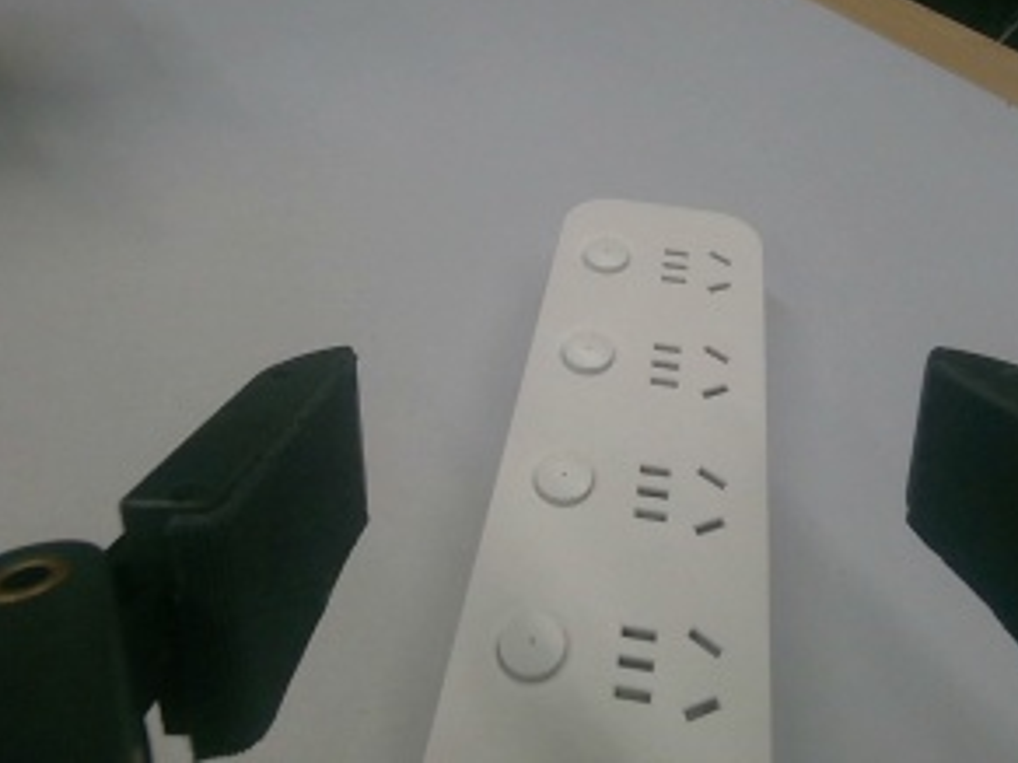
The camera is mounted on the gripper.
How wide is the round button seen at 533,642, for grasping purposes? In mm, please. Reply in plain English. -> A gripper closing on the round button seen at 533,642 needs an opening of about 14 mm.
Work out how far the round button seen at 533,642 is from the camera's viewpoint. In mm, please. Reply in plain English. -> From the lens, the round button seen at 533,642 is about 160 mm away.
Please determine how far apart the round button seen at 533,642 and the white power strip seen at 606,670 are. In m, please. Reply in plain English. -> The segment joining the round button seen at 533,642 and the white power strip seen at 606,670 has a length of 0.016 m.
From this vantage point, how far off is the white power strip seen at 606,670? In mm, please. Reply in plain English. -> Measured from the camera, the white power strip seen at 606,670 is 157 mm away.
